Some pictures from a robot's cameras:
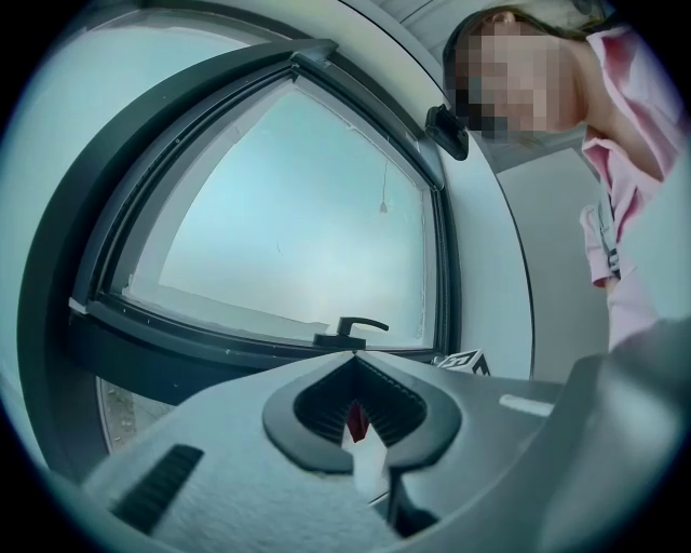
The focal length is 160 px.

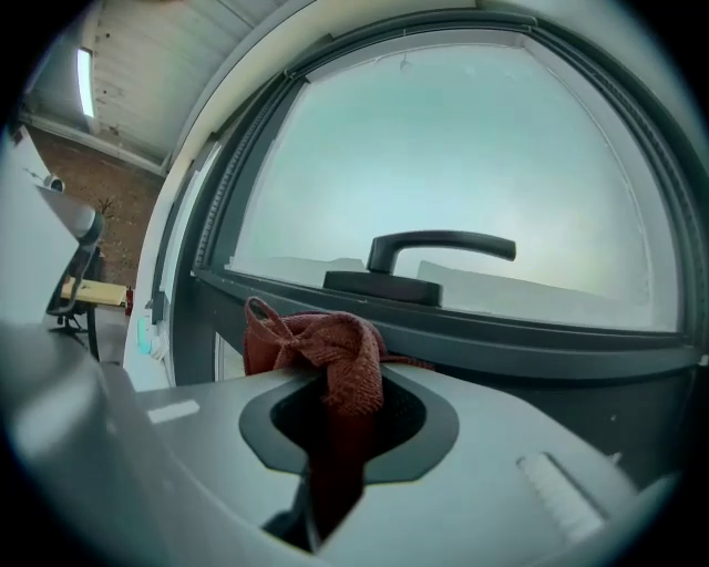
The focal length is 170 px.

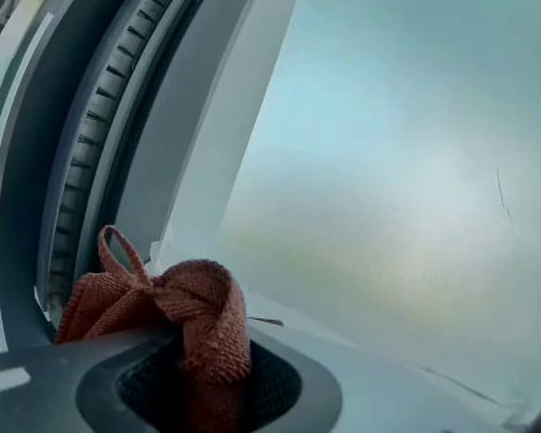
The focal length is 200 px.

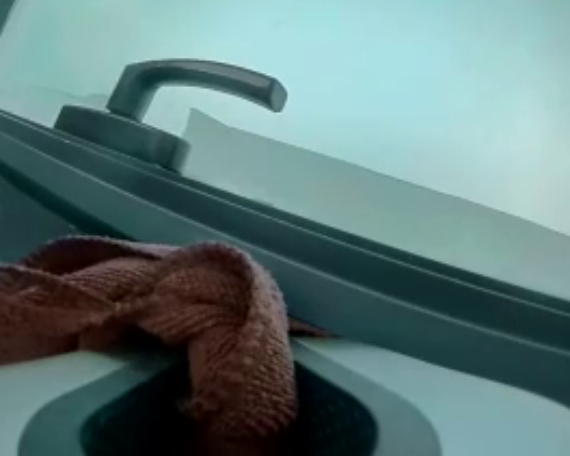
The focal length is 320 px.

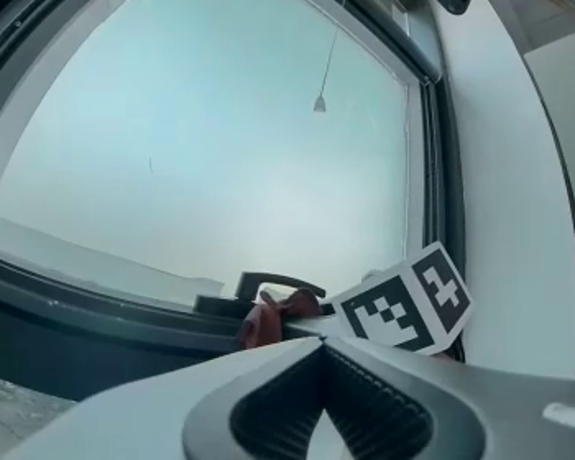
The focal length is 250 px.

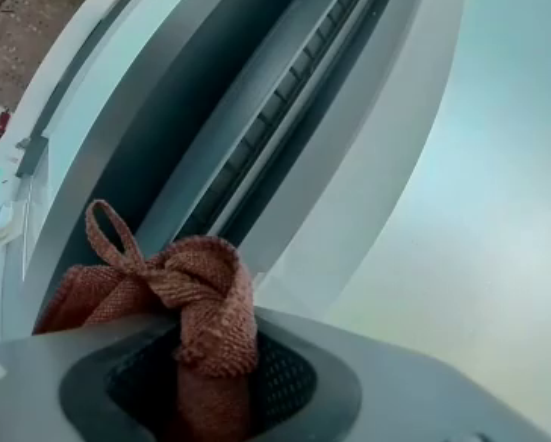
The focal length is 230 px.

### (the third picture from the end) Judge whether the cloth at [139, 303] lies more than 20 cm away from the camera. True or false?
False

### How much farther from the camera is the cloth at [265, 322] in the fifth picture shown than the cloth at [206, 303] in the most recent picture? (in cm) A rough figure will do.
16

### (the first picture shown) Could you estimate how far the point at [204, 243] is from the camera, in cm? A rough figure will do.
21

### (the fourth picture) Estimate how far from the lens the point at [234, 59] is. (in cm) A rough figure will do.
20

